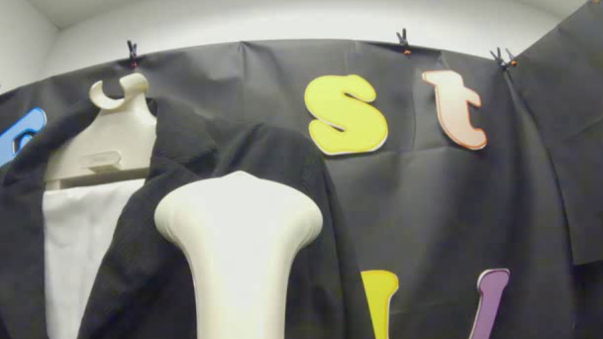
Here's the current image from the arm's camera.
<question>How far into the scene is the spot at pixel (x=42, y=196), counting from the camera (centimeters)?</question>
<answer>about 21.8 cm</answer>
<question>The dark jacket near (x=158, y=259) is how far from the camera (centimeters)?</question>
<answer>about 18.2 cm</answer>
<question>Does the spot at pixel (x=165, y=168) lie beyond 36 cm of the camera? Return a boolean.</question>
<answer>false</answer>
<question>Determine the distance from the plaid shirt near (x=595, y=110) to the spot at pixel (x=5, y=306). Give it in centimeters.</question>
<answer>I don't see any plaid shirt in this image.</answer>
